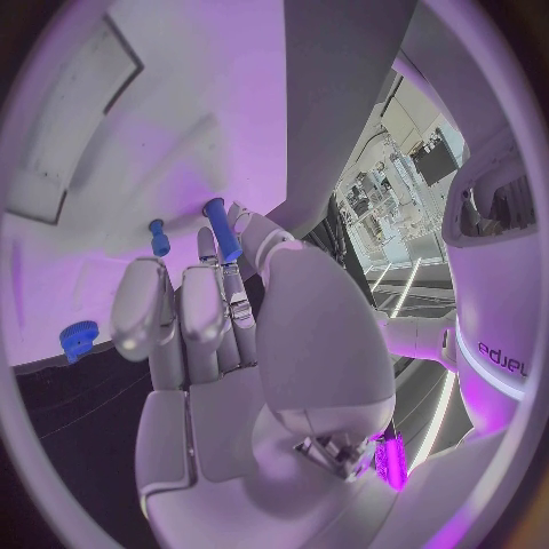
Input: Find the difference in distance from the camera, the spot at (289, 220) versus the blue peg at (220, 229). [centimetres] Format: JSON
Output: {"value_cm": 20.8}
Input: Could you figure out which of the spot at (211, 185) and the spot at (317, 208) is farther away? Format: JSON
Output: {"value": "spot at (317, 208)"}
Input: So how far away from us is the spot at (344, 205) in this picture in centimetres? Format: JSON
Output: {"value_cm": 284.2}
